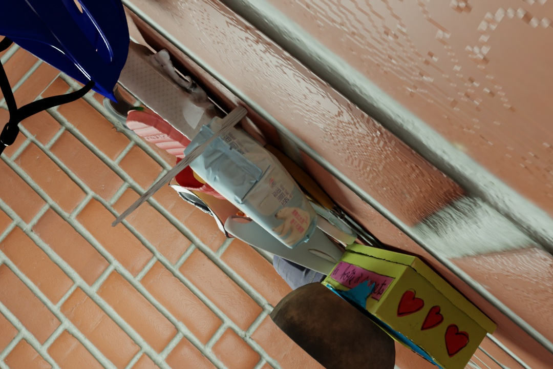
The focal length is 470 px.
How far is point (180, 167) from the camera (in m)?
0.482
